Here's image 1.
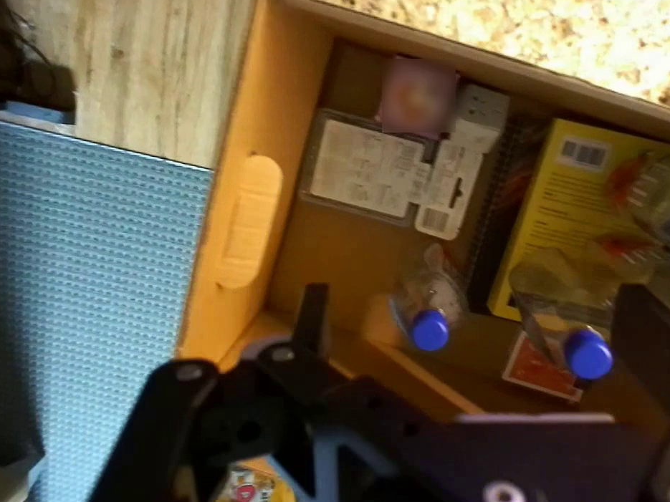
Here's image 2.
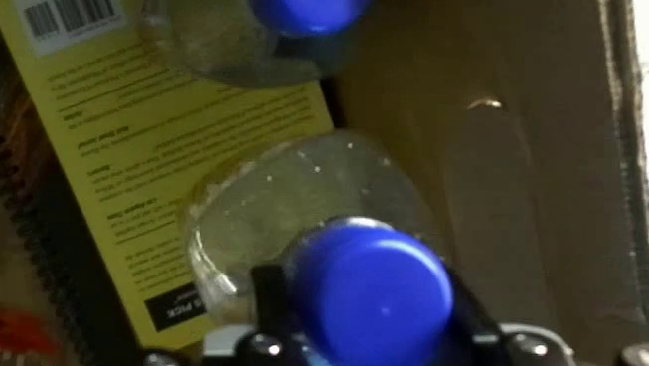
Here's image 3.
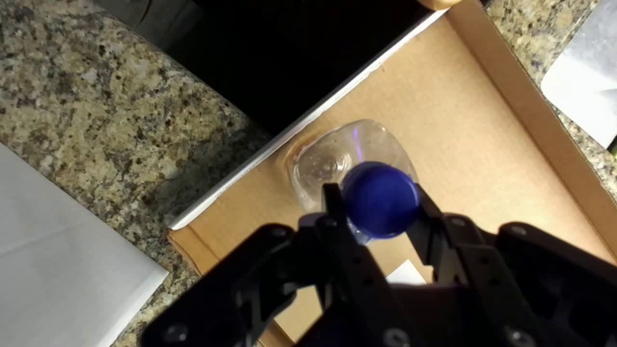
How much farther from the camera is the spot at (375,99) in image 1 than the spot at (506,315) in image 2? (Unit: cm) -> 27.0
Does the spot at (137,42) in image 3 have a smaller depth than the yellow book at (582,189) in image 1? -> Yes.
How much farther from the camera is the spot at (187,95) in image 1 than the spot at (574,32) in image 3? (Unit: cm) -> 111.8
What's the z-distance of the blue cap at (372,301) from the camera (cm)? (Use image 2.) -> 14.8
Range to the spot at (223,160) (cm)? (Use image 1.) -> 31.7
